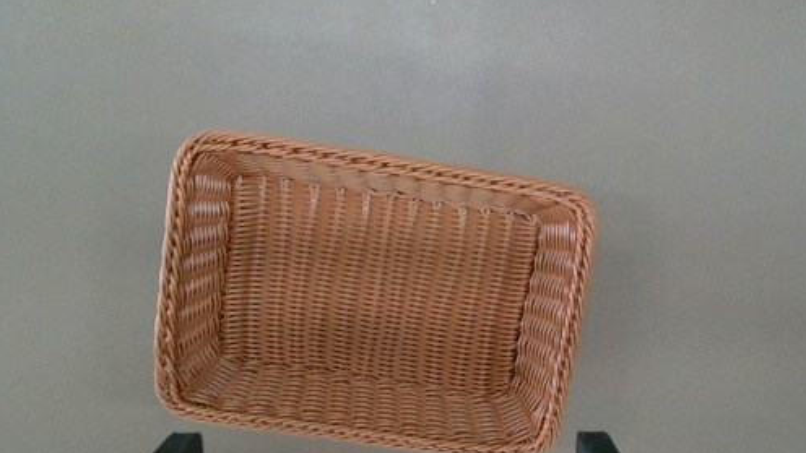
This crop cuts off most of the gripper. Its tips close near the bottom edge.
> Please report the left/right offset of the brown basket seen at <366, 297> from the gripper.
From here, 4.9 cm to the left.
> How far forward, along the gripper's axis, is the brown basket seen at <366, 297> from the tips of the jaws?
40.8 cm ahead.
